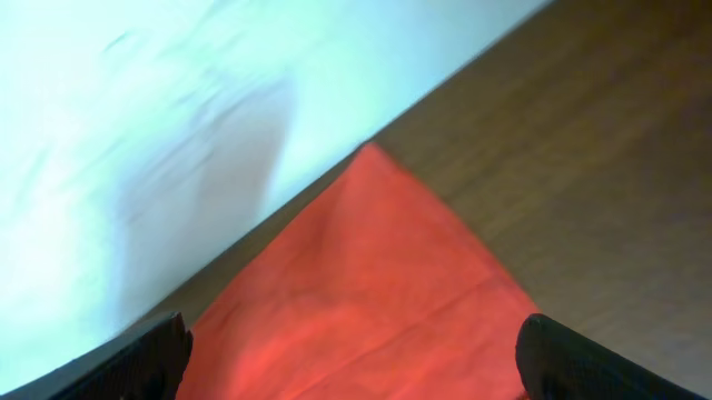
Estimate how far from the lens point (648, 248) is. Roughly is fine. 24 centimeters.
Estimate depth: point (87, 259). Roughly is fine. 31 centimeters.
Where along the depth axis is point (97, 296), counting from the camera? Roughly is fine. 36 centimeters.
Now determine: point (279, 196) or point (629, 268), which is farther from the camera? Point (279, 196).
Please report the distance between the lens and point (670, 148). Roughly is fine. 25 centimeters.
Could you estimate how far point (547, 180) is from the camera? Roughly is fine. 28 centimeters.
